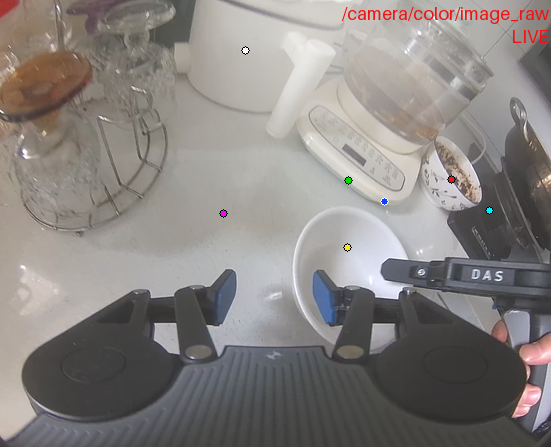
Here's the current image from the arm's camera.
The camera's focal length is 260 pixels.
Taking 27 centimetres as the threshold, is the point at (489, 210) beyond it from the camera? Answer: Yes.
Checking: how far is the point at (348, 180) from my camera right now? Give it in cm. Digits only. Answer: 26.3
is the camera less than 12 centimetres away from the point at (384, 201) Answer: No.
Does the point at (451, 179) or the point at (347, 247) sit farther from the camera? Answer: point at (451, 179)
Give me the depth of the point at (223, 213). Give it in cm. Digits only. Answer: 22.8
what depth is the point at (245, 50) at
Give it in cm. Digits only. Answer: 21.0
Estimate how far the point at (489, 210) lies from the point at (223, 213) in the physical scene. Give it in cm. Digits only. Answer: 54.3
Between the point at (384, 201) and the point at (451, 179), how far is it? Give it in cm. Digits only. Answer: 11.7
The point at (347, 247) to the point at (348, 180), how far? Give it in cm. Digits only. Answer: 7.2
